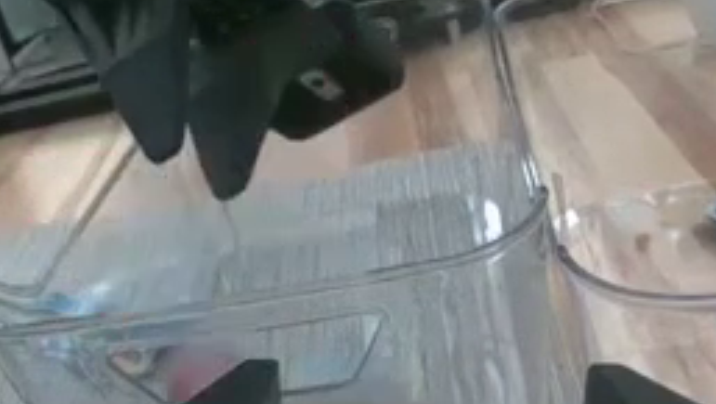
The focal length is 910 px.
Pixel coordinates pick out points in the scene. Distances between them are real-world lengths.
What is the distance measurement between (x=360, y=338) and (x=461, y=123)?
34.4 centimetres

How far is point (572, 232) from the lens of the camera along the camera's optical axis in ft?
1.43

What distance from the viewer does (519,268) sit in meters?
0.26

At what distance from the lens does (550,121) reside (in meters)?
0.55

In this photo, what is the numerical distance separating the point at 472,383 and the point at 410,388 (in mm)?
19

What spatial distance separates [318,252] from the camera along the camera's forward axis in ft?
1.54

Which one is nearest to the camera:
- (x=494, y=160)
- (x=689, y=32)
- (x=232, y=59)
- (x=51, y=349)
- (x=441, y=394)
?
(x=51, y=349)

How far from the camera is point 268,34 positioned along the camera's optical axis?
31.4 cm

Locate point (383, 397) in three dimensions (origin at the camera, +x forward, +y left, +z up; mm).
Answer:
(269, -8, -58)

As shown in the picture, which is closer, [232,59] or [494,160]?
[232,59]

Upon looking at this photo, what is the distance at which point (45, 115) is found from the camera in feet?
2.50

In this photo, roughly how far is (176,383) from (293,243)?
0.24m

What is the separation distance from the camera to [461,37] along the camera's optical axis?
726 millimetres

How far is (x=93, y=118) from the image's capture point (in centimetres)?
74.7

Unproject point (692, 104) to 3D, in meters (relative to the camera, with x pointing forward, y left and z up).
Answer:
(0.533, -0.195, 0.057)

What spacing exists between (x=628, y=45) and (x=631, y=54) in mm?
19

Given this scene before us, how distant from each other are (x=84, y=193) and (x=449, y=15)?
34.0 cm

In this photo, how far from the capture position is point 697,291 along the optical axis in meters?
0.38

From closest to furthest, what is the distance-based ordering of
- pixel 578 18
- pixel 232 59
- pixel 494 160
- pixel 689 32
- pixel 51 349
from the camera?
pixel 51 349 < pixel 232 59 < pixel 494 160 < pixel 689 32 < pixel 578 18

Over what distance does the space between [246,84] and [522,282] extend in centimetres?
11.4

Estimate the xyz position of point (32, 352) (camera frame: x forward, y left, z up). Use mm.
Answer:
(243, 88, -41)
